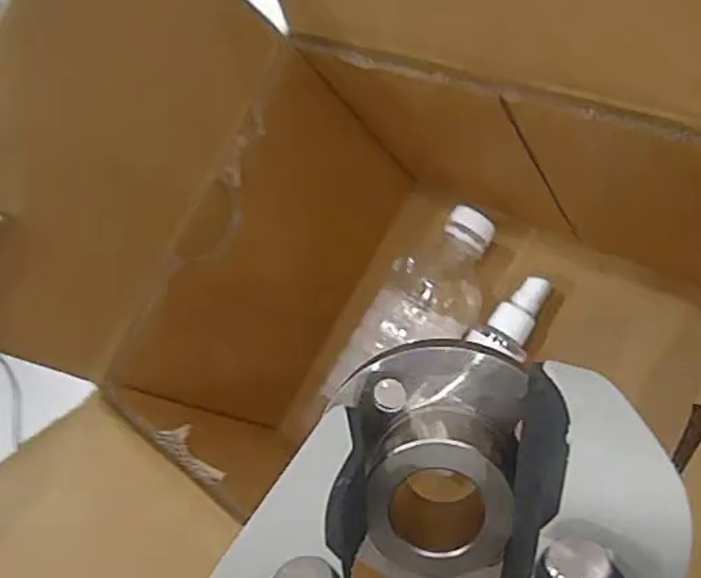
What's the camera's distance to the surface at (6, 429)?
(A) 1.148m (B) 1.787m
(B)
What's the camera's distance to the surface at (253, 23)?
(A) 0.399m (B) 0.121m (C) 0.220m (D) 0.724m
(A)
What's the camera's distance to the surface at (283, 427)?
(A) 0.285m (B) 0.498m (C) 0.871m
(B)
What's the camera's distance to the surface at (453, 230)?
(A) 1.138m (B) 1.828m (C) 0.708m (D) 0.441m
(D)
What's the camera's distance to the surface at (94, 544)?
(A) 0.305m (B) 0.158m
(A)
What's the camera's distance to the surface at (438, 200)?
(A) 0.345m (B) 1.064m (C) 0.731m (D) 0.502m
(D)
